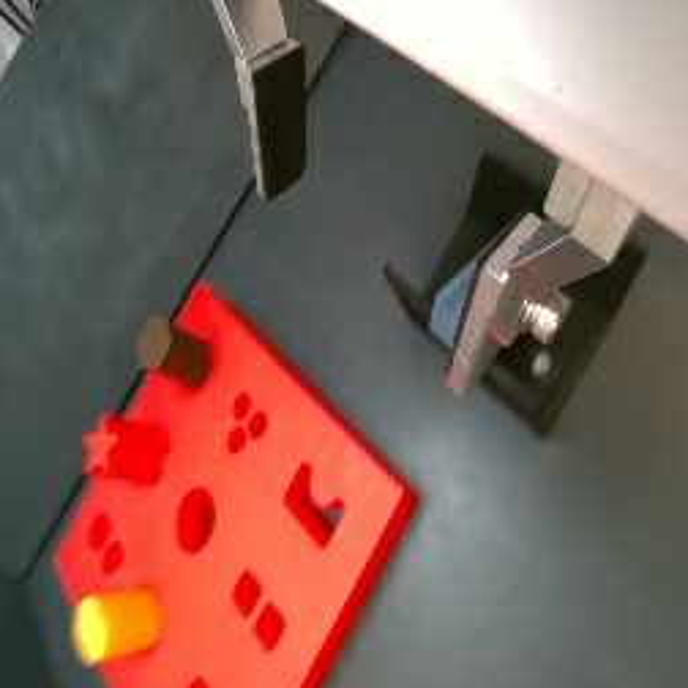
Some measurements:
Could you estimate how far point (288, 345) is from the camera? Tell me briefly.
Close to 39.0 centimetres.
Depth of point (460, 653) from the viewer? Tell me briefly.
Depth: 28.6 centimetres.
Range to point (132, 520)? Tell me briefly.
35.2 centimetres.
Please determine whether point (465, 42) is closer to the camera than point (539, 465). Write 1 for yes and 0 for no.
1
